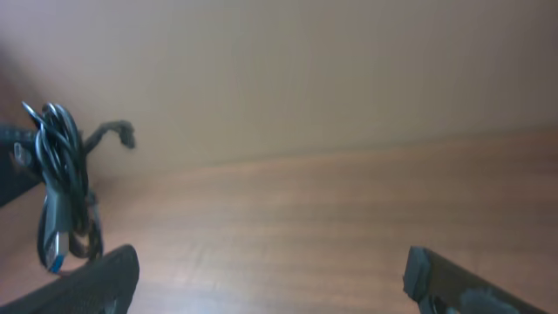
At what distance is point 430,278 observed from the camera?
0.268 ft

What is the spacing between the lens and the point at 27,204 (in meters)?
0.840

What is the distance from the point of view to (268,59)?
62.9 cm

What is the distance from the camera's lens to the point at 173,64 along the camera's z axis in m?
0.705

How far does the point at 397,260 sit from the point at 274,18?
0.498 metres

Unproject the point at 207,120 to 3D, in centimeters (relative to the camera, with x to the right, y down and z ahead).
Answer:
(-18.8, -9.7, 77.2)

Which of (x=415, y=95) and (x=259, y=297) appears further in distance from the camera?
(x=415, y=95)

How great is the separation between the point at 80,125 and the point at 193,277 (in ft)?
2.398

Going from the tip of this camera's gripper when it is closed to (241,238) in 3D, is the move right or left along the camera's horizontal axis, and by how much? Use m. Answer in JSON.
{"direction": "left", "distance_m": 0.068}

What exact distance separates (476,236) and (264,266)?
0.323 metres

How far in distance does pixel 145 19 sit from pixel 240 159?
0.417 meters

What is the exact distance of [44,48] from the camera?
0.789 m

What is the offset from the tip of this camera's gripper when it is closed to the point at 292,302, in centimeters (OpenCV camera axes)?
(2.4, 17.6, 31.1)

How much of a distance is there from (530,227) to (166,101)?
798mm

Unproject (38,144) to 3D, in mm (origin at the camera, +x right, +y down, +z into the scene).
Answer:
(-175, -9, 207)

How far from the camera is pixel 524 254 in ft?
1.189

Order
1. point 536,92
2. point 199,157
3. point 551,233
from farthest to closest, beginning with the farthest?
point 199,157 > point 536,92 > point 551,233

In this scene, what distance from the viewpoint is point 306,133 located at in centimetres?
70.7

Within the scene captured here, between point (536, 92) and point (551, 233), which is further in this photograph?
point (536, 92)

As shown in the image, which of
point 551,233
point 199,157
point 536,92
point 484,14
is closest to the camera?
point 551,233

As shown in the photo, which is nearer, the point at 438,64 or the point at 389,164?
the point at 438,64

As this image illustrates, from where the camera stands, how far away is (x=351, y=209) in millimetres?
525

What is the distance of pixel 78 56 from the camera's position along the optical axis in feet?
2.534

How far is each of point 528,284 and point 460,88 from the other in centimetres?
36.4

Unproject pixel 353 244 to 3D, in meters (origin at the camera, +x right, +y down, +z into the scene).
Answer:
(0.126, 0.143, 0.457)

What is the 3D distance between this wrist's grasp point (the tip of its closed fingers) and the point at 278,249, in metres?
0.423

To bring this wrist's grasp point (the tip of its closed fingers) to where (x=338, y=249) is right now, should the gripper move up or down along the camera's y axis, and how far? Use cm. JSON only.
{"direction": "down", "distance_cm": 11.6}
